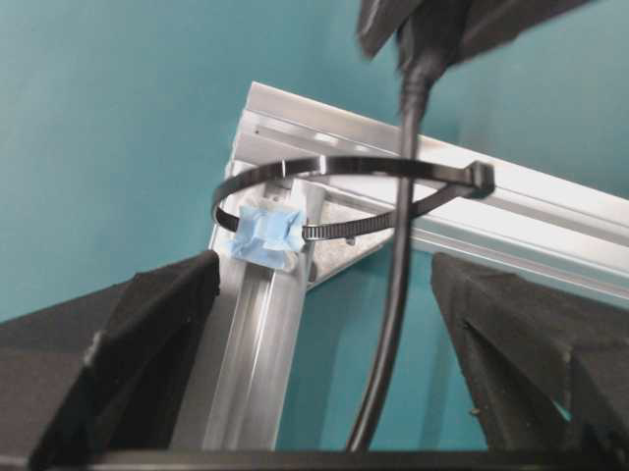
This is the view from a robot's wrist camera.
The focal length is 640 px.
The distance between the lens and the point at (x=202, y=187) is 21 centimeters.
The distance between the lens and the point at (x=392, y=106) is 24 centimeters.
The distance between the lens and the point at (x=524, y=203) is 21 centimeters.
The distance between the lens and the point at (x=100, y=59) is 22 centimeters.
